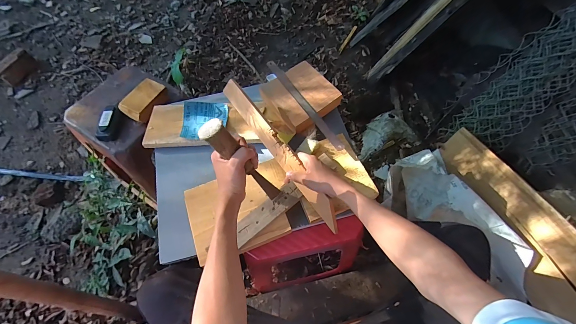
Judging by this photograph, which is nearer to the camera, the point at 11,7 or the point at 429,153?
the point at 429,153

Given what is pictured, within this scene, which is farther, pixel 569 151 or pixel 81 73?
pixel 81 73

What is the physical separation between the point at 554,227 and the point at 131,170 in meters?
1.099

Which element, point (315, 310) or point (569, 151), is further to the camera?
point (569, 151)

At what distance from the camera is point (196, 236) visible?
0.524m

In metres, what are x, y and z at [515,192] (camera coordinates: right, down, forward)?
(0.661, 0.089, 0.779)

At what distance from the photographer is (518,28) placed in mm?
1263

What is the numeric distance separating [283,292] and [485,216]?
59.7cm

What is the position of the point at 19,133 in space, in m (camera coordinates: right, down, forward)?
(-1.229, -0.131, 1.227)

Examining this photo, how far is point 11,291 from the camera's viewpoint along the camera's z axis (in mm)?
493

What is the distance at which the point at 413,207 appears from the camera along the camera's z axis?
0.840m

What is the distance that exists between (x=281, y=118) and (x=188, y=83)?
33.18 inches

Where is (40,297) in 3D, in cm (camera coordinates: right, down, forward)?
(-50.4, 27.6, 54.6)

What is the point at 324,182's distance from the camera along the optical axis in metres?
0.479

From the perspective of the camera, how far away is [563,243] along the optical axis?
663 mm

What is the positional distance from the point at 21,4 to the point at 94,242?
1706 millimetres

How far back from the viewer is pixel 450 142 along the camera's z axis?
993 mm

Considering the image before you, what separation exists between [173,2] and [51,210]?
1.324m

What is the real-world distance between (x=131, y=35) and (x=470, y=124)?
1749mm

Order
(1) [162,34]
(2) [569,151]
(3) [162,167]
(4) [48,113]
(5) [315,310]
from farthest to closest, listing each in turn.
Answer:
1. (1) [162,34]
2. (4) [48,113]
3. (2) [569,151]
4. (5) [315,310]
5. (3) [162,167]

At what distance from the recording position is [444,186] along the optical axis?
2.667 ft

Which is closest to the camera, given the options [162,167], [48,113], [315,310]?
[162,167]

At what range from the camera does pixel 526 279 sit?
27.47 inches
